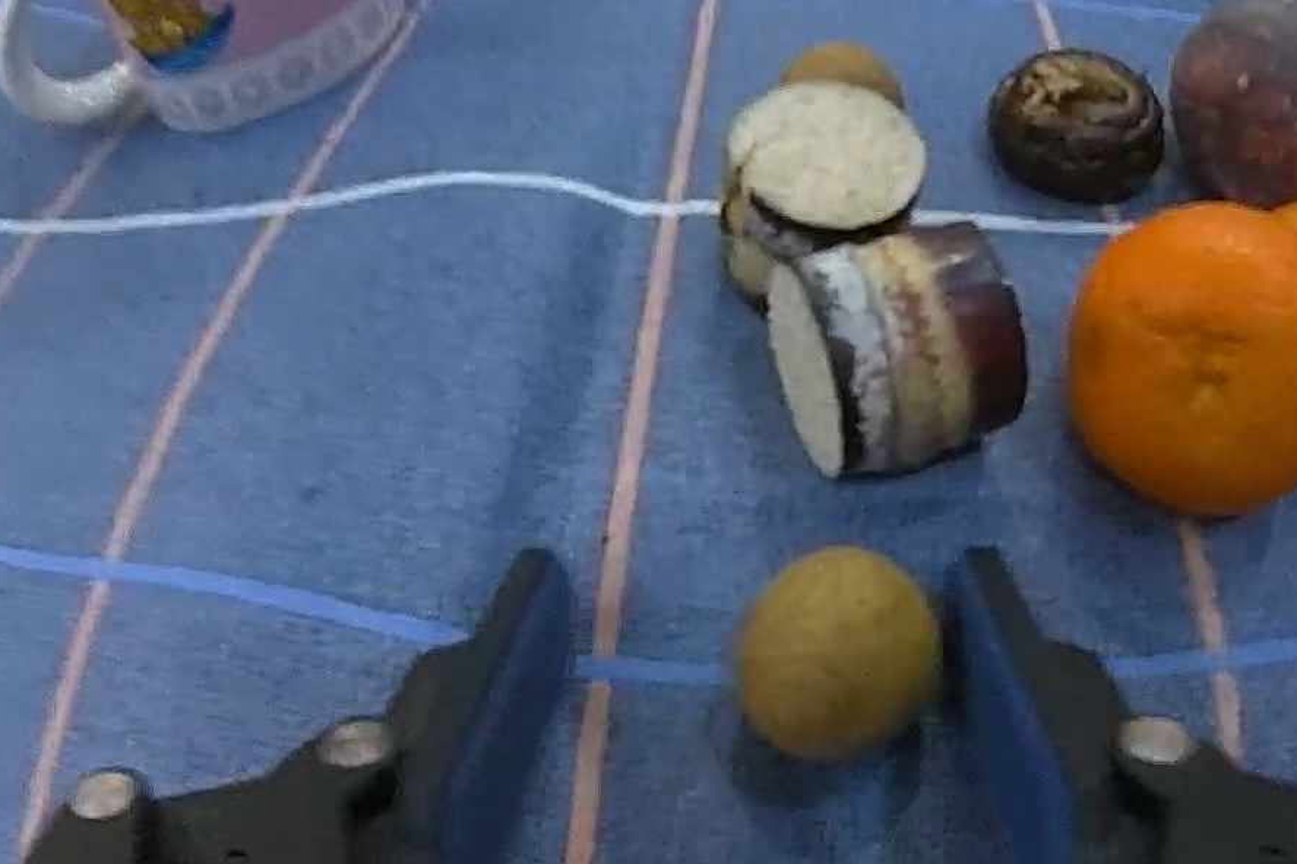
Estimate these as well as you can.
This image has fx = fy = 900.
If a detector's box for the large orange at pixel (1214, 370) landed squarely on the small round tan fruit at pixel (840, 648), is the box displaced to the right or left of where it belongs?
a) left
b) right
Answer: a
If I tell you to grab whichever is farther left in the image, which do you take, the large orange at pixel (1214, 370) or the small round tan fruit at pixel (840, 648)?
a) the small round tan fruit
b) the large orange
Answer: a
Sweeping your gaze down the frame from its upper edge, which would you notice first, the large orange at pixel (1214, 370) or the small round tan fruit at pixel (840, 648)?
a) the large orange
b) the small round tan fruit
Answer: a
